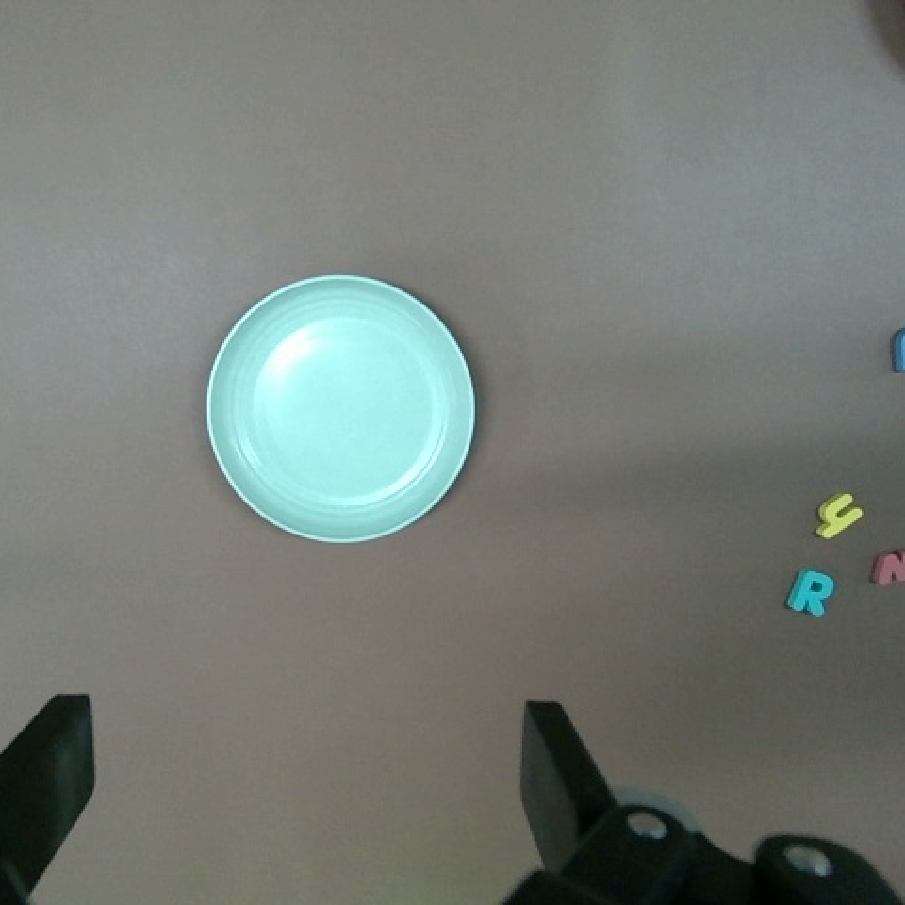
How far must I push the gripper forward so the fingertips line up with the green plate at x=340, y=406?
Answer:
408mm
